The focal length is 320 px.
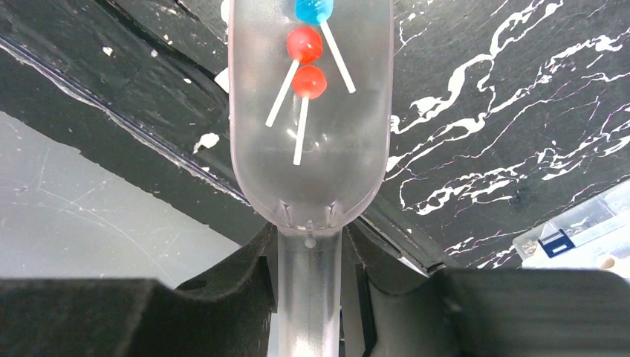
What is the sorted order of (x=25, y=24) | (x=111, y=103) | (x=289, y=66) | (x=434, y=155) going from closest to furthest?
(x=289, y=66) < (x=25, y=24) < (x=111, y=103) < (x=434, y=155)

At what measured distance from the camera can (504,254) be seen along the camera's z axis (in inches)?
15.98

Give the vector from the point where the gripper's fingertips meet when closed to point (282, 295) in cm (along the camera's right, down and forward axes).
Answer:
(-1.0, 2.2, -3.4)

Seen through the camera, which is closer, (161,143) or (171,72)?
(171,72)

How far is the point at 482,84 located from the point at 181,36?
0.222 m

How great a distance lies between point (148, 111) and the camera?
0.247 metres

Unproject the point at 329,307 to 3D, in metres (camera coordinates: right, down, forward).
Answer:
(0.005, 0.044, 0.114)

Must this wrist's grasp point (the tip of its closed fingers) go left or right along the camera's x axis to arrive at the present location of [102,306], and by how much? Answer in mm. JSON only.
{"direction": "left", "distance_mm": 19}

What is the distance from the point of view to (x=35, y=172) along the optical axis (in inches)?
10.79

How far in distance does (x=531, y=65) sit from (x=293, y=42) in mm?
217

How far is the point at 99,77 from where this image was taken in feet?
0.742

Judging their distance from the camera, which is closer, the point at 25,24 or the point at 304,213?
the point at 304,213

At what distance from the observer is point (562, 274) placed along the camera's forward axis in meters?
0.034

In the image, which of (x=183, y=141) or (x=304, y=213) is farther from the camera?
(x=183, y=141)

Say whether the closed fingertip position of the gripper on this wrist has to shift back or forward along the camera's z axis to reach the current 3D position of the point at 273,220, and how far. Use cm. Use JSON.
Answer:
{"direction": "back", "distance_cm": 3.3}

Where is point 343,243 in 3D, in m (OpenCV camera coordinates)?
(0.010, 0.021, 0.110)

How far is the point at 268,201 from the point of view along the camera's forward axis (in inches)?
4.54

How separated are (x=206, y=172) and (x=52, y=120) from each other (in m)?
0.119

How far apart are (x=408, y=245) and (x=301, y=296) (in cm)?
29.8

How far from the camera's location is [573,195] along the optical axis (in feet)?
1.111

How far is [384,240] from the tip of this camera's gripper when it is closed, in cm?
24.6

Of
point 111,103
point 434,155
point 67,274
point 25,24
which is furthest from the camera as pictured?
point 67,274

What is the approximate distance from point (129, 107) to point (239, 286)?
22.7 cm

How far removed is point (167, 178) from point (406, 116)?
213 mm

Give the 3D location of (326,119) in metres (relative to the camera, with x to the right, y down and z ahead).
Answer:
(0.004, -0.022, 0.113)

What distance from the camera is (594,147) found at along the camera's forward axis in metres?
0.295

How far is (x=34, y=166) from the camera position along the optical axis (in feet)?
0.884
